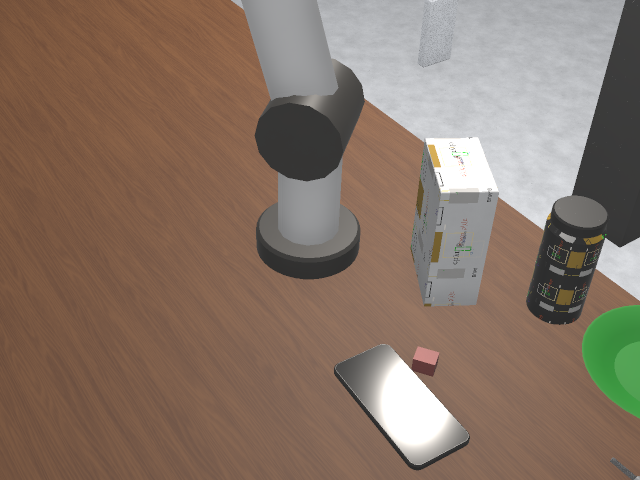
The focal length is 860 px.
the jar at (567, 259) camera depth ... 93 centimetres
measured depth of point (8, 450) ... 84 centimetres
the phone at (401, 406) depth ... 89 centimetres
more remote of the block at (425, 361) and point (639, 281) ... point (639, 281)
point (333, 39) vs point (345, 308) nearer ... point (345, 308)
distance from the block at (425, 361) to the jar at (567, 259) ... 19 centimetres
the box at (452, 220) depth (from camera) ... 93 centimetres
